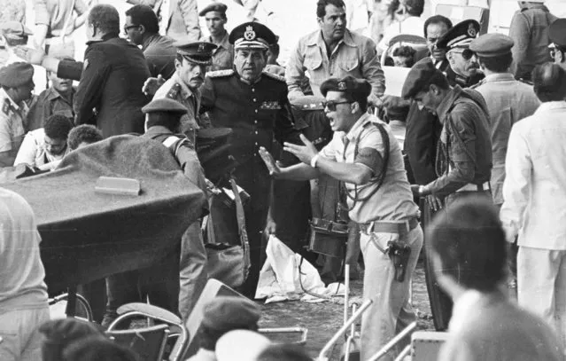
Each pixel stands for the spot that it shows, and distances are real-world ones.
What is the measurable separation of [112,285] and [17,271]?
324cm

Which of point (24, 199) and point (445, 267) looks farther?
point (24, 199)

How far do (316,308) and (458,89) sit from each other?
97.8 inches

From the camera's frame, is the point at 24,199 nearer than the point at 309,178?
Yes

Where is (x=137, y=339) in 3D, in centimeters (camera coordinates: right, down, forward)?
(-72, 79, 748)

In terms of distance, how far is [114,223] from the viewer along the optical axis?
7.95 metres

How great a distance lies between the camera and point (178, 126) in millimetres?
9875

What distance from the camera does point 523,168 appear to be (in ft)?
29.2

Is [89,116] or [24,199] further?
[89,116]

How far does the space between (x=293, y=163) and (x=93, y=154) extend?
4.22 meters

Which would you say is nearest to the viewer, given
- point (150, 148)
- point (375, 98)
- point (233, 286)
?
point (150, 148)

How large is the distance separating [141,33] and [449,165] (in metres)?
3.23

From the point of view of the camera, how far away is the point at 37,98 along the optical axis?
44.6ft

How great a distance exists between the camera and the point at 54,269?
7.69m

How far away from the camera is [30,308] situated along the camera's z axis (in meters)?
6.93

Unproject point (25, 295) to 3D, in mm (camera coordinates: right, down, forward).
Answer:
(-1188, 531, 6922)

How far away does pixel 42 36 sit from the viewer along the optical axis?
1583 centimetres

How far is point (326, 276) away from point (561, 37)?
2.76 metres

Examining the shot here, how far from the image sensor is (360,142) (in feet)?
29.7

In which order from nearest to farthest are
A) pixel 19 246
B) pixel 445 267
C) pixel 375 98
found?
pixel 445 267 → pixel 19 246 → pixel 375 98

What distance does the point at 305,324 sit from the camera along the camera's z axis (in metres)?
11.0

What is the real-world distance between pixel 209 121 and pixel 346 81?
232cm

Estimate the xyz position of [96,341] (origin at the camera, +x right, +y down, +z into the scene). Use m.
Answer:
(-0.59, 0.51, 4.73)
